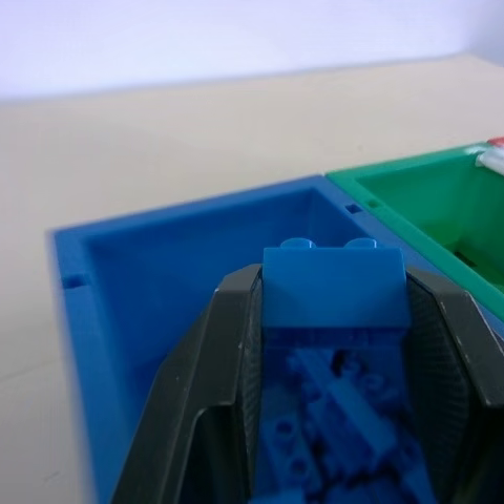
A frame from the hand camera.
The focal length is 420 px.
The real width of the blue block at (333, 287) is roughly 1.9 cm.
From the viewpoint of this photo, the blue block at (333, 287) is 9.0 cm away.
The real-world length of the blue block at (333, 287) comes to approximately 3.1 cm.
